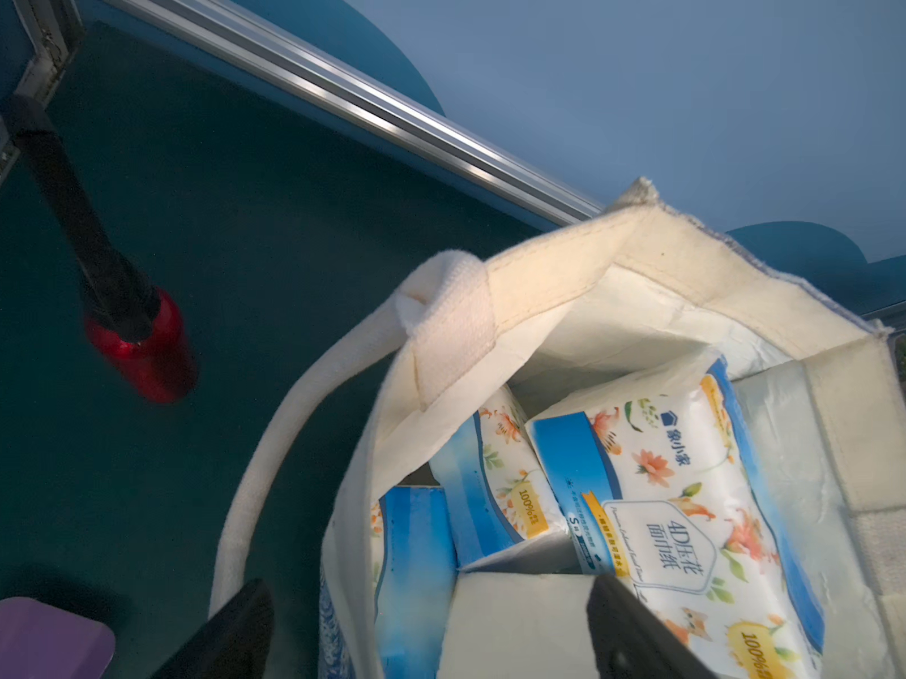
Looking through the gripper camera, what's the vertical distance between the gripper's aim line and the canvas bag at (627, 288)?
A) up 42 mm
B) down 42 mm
A
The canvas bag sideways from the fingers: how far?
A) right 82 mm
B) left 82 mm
A
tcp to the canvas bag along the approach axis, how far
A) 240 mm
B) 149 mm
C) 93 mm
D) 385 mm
C
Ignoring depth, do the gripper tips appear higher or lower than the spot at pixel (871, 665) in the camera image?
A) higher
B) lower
A
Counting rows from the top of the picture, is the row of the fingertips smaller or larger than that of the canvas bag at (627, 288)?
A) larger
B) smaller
A
